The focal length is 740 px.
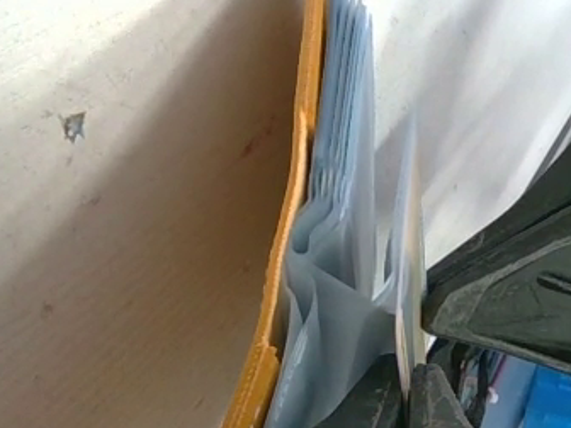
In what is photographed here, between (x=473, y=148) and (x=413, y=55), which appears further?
(x=473, y=148)

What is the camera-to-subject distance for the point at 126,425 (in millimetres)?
162

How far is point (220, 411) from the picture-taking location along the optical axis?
196mm

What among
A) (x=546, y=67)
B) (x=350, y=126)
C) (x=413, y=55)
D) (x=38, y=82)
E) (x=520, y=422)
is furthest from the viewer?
(x=520, y=422)

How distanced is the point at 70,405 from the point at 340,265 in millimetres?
57

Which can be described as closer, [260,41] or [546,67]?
[260,41]

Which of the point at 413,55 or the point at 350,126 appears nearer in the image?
the point at 350,126

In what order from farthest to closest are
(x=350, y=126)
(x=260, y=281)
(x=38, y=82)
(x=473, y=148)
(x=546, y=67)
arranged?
(x=546, y=67) → (x=473, y=148) → (x=260, y=281) → (x=350, y=126) → (x=38, y=82)

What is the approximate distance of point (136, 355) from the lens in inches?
6.23

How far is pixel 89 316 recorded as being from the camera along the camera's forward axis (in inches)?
5.63

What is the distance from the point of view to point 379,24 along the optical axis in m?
0.218

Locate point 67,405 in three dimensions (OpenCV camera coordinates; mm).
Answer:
(-40, 36, 144)

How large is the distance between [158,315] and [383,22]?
0.364 ft

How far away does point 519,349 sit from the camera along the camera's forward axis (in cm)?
19.8

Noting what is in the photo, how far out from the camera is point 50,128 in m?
0.125

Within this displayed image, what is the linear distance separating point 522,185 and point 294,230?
14.76 inches

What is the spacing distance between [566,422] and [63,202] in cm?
82.2

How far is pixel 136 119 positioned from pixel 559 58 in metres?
0.397

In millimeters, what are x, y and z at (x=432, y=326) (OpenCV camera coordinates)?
(37, 29, 183)

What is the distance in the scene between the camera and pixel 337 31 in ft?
0.531

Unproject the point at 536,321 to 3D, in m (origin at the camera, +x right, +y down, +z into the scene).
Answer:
(0.072, 0.031, 0.201)

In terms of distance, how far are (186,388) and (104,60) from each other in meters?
0.082

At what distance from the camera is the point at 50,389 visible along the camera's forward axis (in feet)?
0.457
